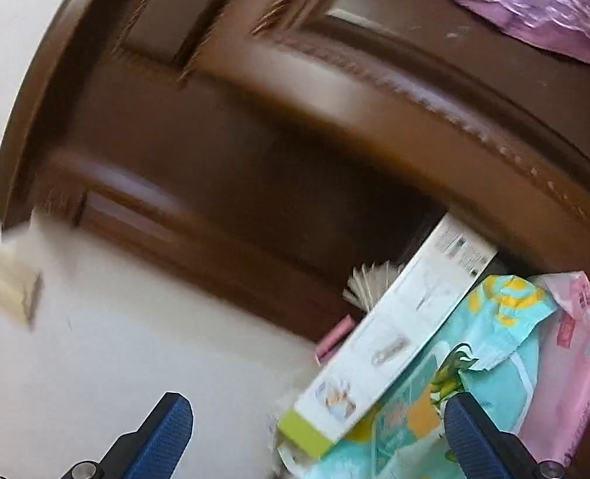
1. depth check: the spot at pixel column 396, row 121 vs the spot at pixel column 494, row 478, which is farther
The spot at pixel column 396, row 121.
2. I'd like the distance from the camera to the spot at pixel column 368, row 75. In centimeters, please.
24.1 cm.
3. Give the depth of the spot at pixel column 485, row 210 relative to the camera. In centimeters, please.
20.4 cm.
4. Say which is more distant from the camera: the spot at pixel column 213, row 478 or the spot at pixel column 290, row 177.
The spot at pixel column 213, row 478.
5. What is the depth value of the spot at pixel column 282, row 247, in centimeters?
40.5 cm.
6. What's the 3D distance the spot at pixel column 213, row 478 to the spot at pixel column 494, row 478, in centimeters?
65.1 cm.
